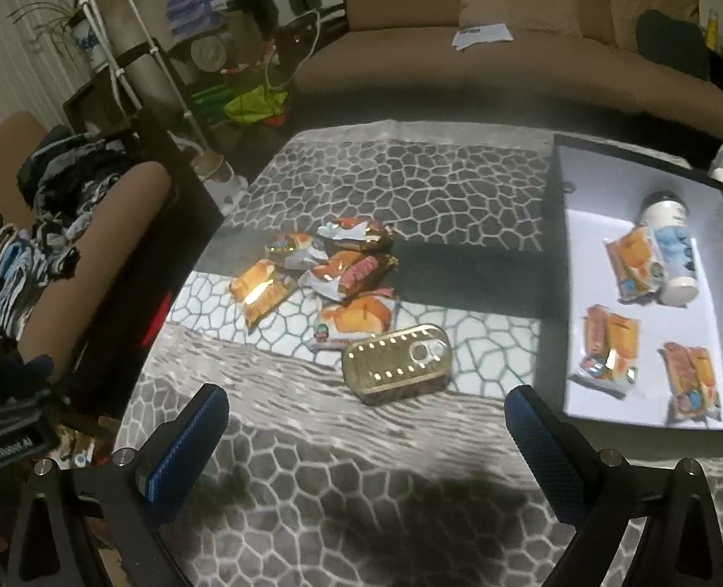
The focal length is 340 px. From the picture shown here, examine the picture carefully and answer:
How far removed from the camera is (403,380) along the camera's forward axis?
27.8 cm

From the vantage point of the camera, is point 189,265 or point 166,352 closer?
point 166,352

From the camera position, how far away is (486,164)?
1.590ft

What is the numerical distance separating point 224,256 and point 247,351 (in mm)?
185

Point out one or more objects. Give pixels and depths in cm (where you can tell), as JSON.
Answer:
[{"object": "brown sofa", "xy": [511, 51], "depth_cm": 77.3}, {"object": "white bottle", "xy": [671, 248]}, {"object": "black container", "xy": [554, 254]}, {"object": "gold tin", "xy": [397, 363], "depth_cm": 28.7}]

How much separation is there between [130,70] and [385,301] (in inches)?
63.73

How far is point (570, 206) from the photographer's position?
0.391 meters

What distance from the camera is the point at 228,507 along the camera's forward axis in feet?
0.930

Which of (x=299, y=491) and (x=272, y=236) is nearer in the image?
(x=299, y=491)

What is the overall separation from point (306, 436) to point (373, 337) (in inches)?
4.87

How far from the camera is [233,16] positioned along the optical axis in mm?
1195

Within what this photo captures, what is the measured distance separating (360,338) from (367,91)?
0.983 metres

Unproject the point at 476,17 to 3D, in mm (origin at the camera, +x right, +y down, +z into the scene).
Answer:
(460, -1117, 950)

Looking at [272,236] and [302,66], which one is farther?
[302,66]

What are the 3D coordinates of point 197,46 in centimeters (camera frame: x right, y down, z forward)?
(-86.3, -128.3, 123.7)

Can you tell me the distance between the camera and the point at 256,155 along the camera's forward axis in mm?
1456

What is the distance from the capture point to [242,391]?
36.1 centimetres

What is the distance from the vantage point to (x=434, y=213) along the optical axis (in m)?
0.447
